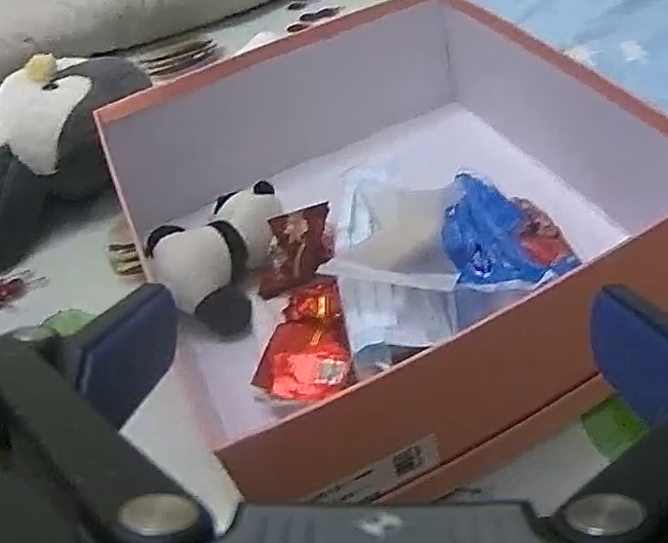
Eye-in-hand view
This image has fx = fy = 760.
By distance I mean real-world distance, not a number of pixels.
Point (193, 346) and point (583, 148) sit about 11.8 inches from each other.
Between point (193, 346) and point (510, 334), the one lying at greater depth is point (193, 346).
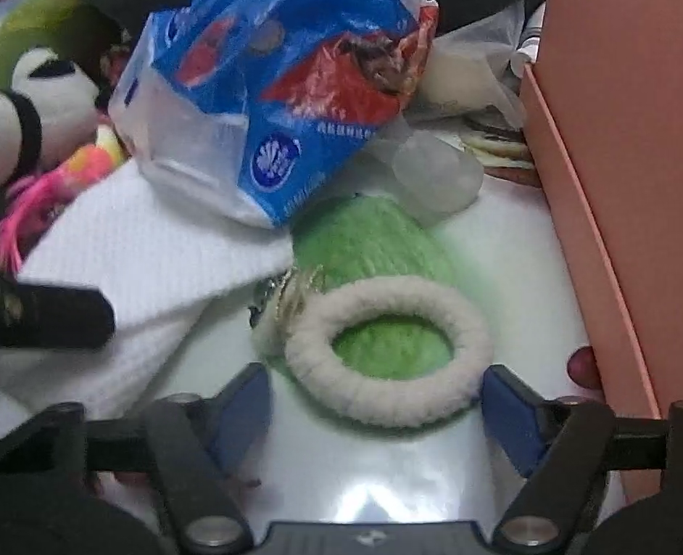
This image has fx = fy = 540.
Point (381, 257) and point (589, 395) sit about 3.7 inches from each other.
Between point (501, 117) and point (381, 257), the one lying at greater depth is point (501, 117).
